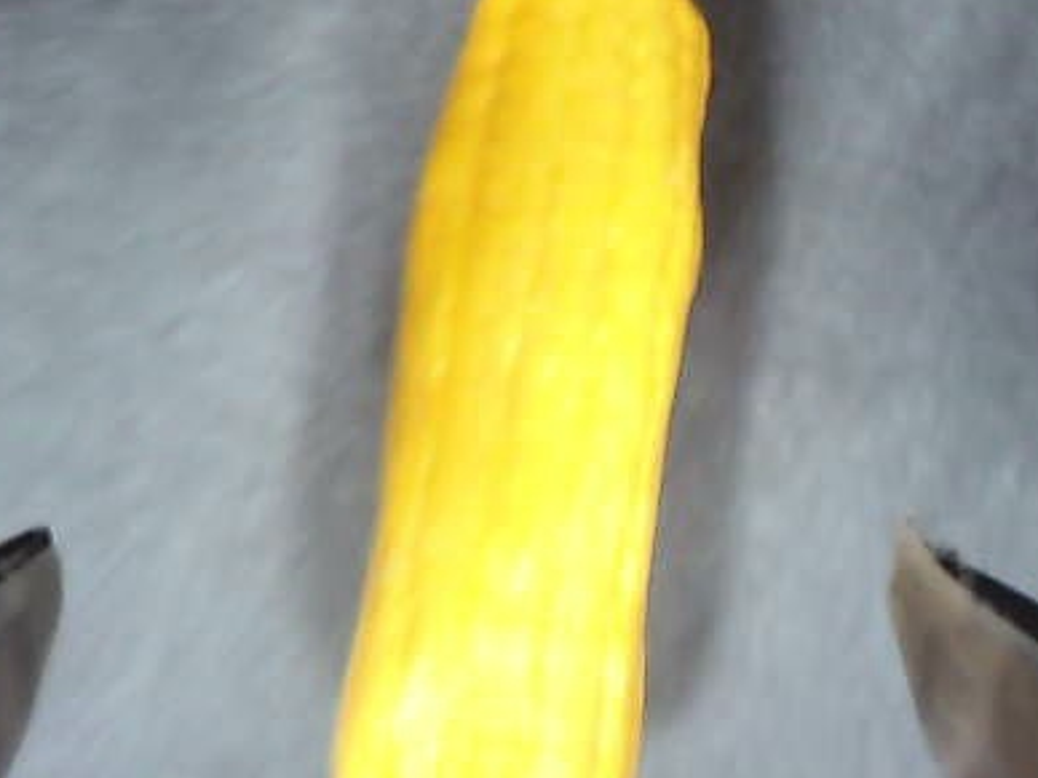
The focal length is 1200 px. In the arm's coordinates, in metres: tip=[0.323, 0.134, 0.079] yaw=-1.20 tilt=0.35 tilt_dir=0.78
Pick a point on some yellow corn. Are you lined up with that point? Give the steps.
Yellow corn: at (493, 696)
Going straight down, the gripper lands at: (536, 559)
Offset right in the image: about -0.005 m
Offset up in the image: about -0.018 m
Image right, in the arm's axes = (cos(yaw), sin(yaw)) = (cos(-1.20), sin(-1.20)) = (0.362, -0.932)
Image up, in the arm's axes = (-sin(yaw), cos(yaw)) = (0.932, 0.362)
Move = offset right * image right + offset up * image up = -0.005 * (0.362, -0.932) + (-0.018) * (0.932, 0.362) = (-0.019, -0.002) m
Goal = tip + move = (0.323, 0.134) + (-0.019, -0.002) = (0.304, 0.132) m
Length of the move = sqrt((-0.019)^2 + (-0.002)^2) = 0.019 m
Lined up (within 0.02 m)? 0.019 < 0.02, so yes
